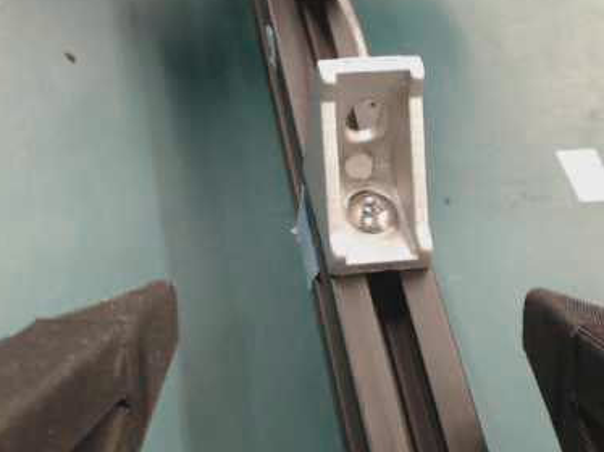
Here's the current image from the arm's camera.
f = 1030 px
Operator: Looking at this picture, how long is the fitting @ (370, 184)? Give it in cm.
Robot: 3.7
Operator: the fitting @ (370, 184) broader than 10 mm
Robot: Yes.
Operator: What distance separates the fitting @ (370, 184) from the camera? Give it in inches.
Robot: 7.6
